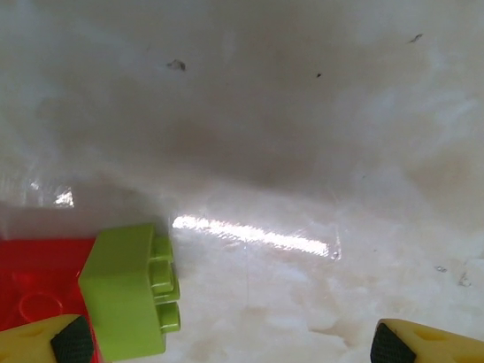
[request] If the right half of the photo were blacked out, could you still see the lime brick at (127, 292)?
[reply] yes
[request] When the red bricks is dragged toward the photo's centre, which side of it leads, right or left?
[reply] right
[request] To give the red bricks more sideways clearance from the lime brick at (127, 292), which way should the red bricks be slid in the image, left or right?
[reply] left
